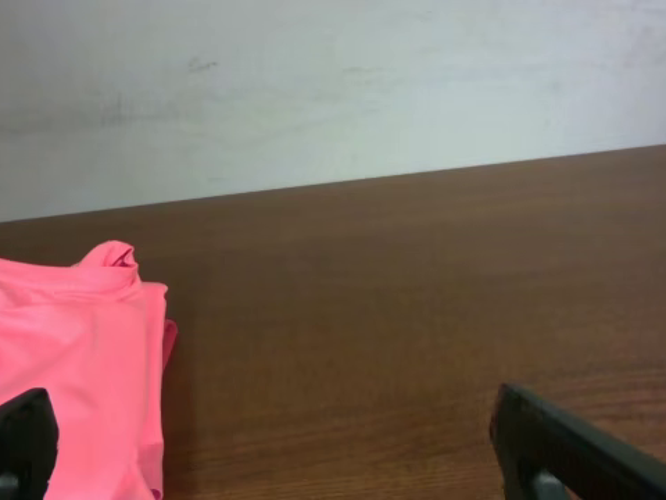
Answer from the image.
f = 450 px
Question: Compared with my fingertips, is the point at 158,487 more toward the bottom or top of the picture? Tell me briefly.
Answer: The point at 158,487 is closer to the bottom edge than the fingertips.

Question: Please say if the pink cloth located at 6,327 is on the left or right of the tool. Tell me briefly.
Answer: Hmm, left.

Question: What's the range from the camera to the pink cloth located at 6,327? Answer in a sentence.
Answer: The depth is 28.4 cm.

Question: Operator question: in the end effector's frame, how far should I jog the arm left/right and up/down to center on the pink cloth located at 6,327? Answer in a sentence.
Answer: You'd move 17.2 cm left and 9.6 cm down.

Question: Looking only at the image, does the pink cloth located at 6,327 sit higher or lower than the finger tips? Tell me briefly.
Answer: In the image, the pink cloth located at 6,327 appears higher than the finger tips.

